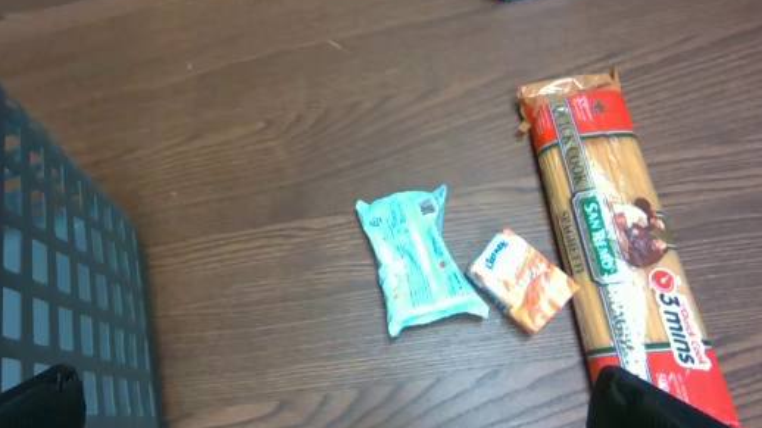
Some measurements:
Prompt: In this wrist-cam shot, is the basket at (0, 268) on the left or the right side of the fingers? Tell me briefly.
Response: Left!

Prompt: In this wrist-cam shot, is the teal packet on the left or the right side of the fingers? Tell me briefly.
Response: Right!

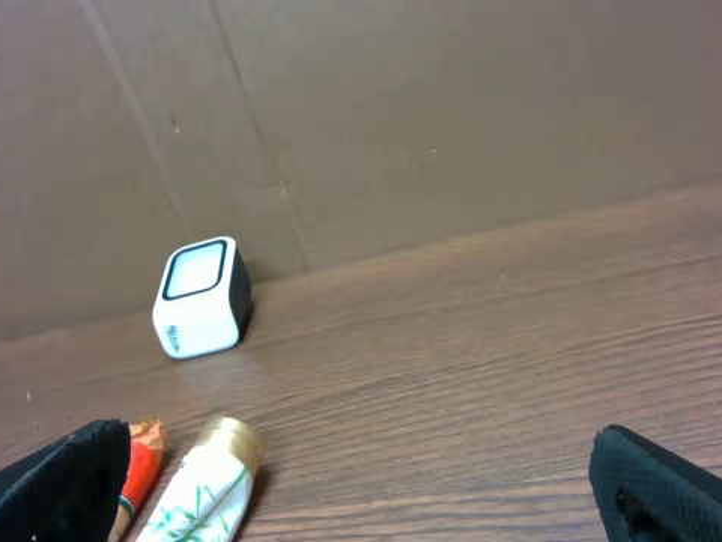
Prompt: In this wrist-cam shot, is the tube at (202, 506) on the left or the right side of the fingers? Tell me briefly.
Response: Left!

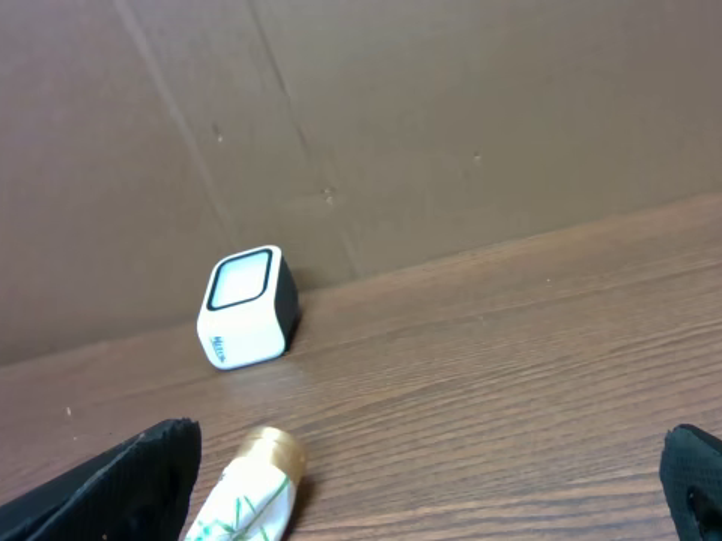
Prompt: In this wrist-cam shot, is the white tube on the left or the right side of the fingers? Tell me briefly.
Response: Left!

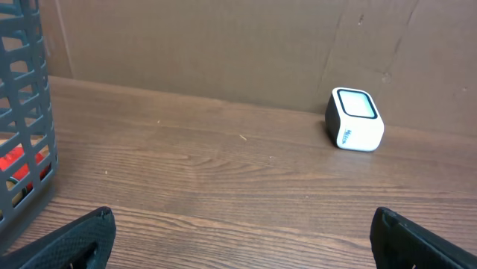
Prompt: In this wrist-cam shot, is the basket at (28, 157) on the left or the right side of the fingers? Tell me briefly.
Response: Left!

